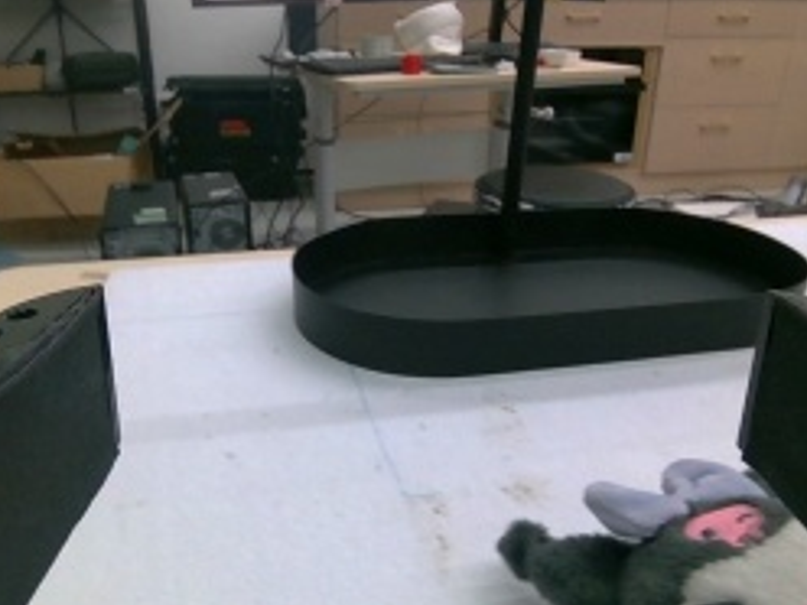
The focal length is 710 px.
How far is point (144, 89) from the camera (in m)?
2.785
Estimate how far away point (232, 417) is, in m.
0.301
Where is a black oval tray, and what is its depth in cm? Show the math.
Position in the image: (437, 294)
Edge pixels: (294, 302), (804, 280)
Apparent size = √((804 − 294)² + (302 − 280)²) = 510 px
Real size ≈ 28.8 cm
Depth = focal length × real size / apparent size = 710 × 28.8 / 510 = 40.1 cm
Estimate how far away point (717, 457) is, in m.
0.276
